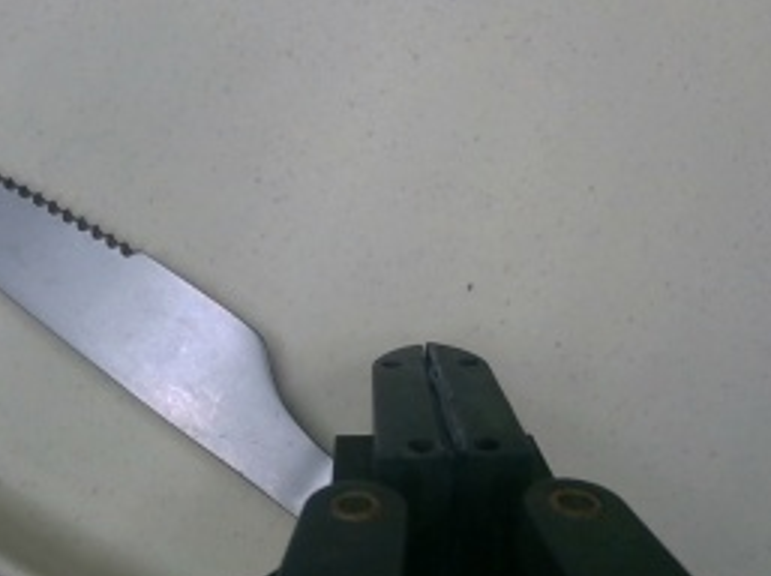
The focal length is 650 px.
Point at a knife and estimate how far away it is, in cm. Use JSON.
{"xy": [58, 289], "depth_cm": 11.9}
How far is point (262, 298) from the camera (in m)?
0.119
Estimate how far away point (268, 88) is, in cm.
12.3
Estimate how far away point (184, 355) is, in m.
0.117
